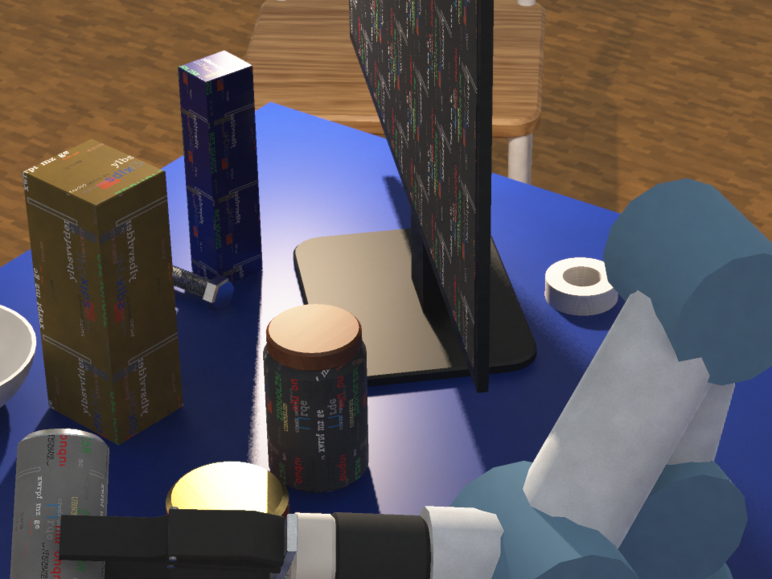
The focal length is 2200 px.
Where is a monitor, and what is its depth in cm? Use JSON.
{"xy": [448, 199], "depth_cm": 152.6}
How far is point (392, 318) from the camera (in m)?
1.756
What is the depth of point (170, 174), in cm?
198.4
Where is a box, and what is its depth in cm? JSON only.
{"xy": [221, 166], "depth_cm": 176.3}
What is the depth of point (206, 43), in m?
4.357
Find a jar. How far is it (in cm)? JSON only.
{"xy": [316, 398], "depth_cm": 152.7}
